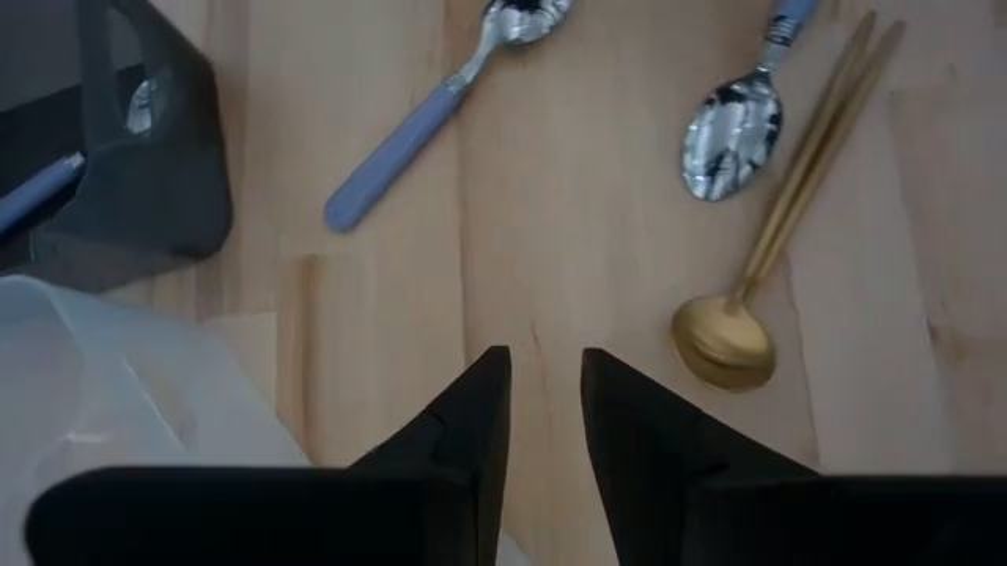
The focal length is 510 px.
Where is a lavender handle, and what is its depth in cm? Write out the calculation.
Position in the image: (362, 191)
Opposite edges: (329, 226), (455, 88)
Apparent size = sqrt((455 - 329)^2 + (226 - 88)^2) = 187 px
Actual size ≈ 8.9 cm
Distance from the camera = focal length * actual size / apparent size = 510 * 8.9 / 187 = 24.3 cm
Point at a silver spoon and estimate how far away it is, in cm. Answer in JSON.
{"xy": [732, 134], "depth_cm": 21.4}
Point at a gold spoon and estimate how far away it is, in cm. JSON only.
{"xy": [726, 346], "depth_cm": 18.7}
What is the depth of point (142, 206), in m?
0.201
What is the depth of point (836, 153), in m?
0.211
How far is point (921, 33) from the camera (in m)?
0.213
